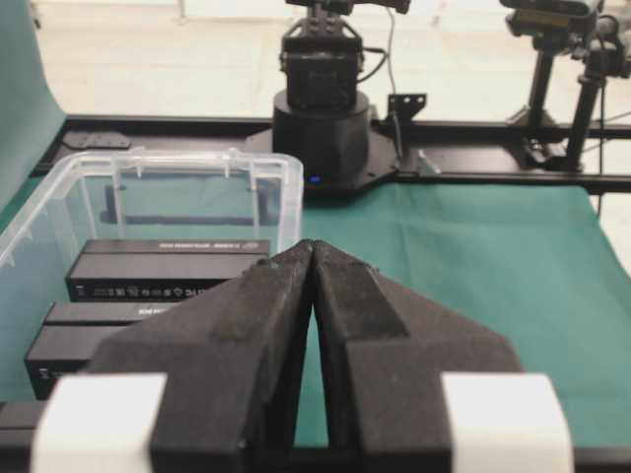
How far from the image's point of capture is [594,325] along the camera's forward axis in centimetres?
9.9

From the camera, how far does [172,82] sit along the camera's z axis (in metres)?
2.564

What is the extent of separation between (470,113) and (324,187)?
1.751 metres

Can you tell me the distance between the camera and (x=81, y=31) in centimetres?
325.2

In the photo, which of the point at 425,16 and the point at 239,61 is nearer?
the point at 239,61

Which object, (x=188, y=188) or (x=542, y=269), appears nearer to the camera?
(x=188, y=188)

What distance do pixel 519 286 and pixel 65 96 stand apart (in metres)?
2.527

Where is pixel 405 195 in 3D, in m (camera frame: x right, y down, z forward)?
(0.122, -0.045, 0.760)

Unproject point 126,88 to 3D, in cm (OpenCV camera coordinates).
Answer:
(-70.7, -57.4, 248.6)

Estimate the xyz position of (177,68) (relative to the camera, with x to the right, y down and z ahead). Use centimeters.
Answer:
(-55.2, -71.4, 272.4)

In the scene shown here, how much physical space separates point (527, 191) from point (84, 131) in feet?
2.041

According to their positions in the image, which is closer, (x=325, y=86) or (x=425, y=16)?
(x=325, y=86)

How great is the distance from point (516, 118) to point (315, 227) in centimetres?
40.1

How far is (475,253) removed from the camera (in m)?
0.642

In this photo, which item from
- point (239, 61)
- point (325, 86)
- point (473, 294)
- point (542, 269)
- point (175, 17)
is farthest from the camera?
point (175, 17)

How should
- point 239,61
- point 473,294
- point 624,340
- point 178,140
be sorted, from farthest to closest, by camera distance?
1. point 239,61
2. point 178,140
3. point 473,294
4. point 624,340

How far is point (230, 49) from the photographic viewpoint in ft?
9.811

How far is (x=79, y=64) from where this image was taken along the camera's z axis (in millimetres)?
2749

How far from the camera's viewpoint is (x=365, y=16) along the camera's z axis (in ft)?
11.334

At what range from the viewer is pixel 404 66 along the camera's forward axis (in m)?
2.872

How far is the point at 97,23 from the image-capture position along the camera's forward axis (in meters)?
3.382

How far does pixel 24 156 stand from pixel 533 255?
0.611 m
